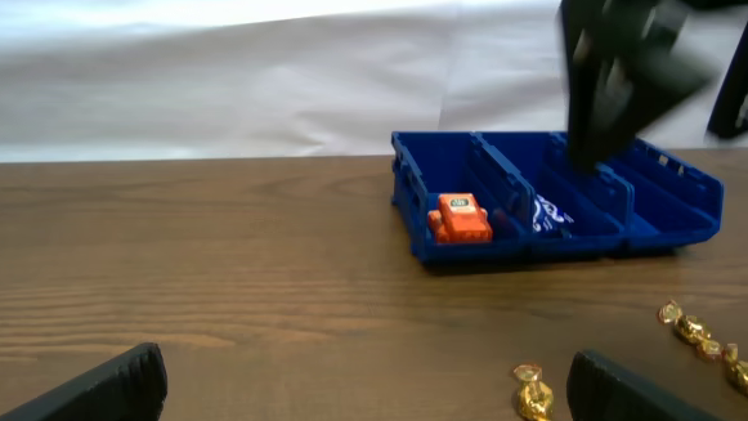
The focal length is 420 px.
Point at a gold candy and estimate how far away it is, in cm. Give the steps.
Location: (534, 392)
Edge pixels: (519, 412), (552, 402)
Apparent size = sqrt((552 - 519)^2 + (412 - 402)^2) = 34 px
Physical size: about 2.3 cm
Depth = focal length * physical size / apparent size = 420 * 2.3 / 34 = 28.4 cm
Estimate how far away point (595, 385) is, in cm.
8.1
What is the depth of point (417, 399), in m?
0.279
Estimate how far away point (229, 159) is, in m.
0.606
